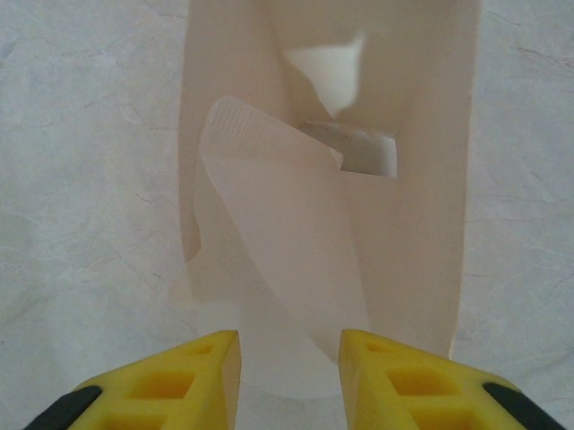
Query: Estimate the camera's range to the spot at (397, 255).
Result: I'd estimate 181 millimetres.
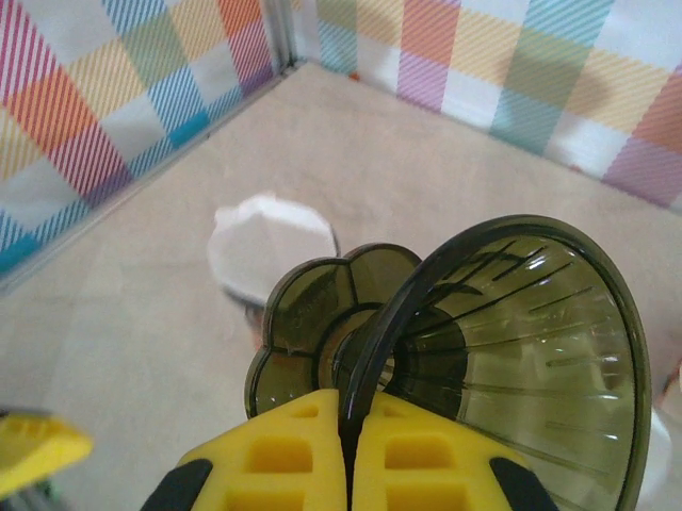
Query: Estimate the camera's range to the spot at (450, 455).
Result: I'd estimate 65 millimetres.
